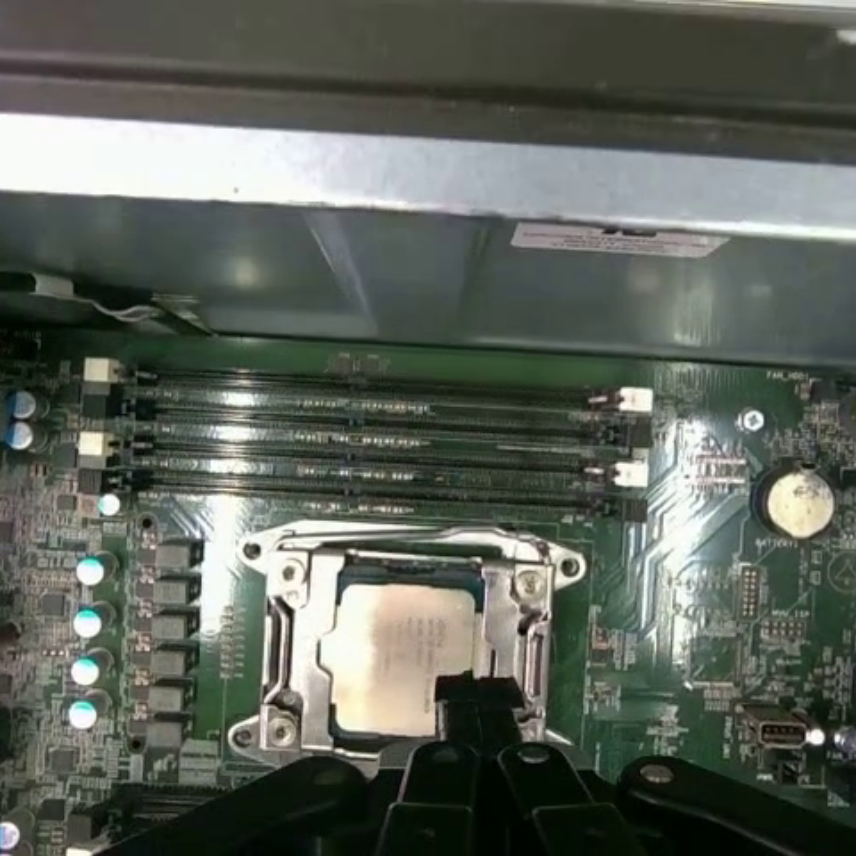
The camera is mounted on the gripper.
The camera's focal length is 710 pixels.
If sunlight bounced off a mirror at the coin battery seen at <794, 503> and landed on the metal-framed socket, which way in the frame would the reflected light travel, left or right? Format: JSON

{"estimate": "left"}

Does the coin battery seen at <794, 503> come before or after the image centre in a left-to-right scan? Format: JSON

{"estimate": "after"}

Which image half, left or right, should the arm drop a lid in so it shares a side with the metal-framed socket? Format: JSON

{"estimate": "left"}

